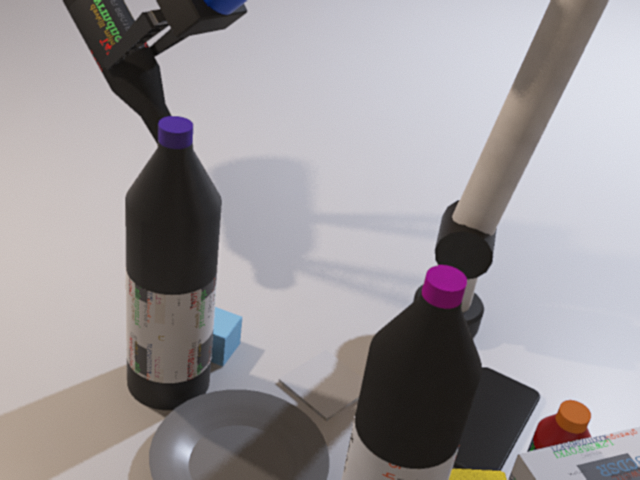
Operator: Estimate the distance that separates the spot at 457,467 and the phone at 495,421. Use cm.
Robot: 7.9 cm
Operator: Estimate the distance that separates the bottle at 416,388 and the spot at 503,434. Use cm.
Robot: 32.6 cm
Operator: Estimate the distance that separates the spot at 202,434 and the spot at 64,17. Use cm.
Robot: 106.5 cm
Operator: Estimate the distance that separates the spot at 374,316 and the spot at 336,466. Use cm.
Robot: 24.0 cm
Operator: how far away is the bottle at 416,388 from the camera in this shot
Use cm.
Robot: 64.1 cm
